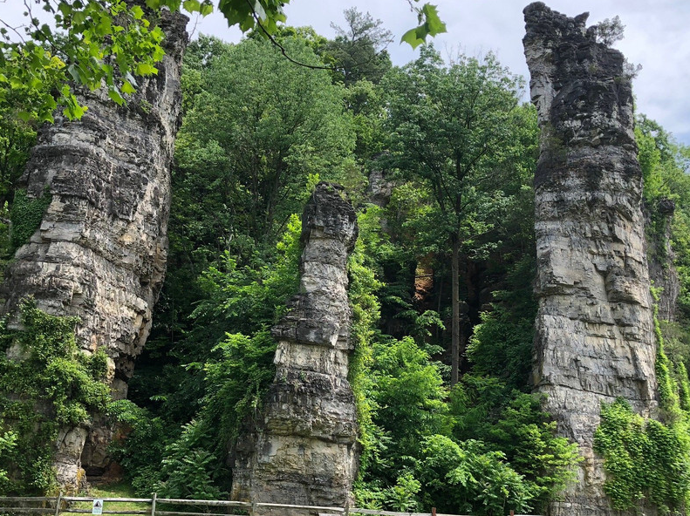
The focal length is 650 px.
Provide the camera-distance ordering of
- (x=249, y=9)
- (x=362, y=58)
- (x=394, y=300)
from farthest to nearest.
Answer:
1. (x=362, y=58)
2. (x=394, y=300)
3. (x=249, y=9)

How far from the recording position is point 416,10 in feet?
17.0

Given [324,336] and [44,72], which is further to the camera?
[324,336]

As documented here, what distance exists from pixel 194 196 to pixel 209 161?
9.87ft

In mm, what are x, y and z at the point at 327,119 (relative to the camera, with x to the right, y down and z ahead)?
(-856, -6689, 32000)

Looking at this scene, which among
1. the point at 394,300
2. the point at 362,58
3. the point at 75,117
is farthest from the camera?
the point at 362,58

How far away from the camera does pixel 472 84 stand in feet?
106

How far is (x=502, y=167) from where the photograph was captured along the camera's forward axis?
33.8m

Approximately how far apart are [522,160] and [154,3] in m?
30.2

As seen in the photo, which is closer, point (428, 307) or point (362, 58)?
point (428, 307)

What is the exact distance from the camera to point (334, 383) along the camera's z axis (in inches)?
788

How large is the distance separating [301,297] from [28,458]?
32.0ft

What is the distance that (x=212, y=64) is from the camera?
1497 inches

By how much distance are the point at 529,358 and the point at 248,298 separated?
1200cm

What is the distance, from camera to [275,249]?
94.0ft

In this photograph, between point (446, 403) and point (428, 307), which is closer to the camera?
point (446, 403)

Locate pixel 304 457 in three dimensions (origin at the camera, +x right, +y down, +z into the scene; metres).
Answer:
(-1.19, 5.90, 18.93)

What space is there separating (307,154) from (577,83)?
40.6ft

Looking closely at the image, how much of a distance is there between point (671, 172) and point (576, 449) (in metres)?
32.0

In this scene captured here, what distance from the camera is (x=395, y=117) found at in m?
32.8

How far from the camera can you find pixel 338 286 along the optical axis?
2175 cm

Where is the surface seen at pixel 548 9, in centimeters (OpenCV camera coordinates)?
(926, -1132, 3051)

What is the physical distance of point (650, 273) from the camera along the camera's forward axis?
32760mm
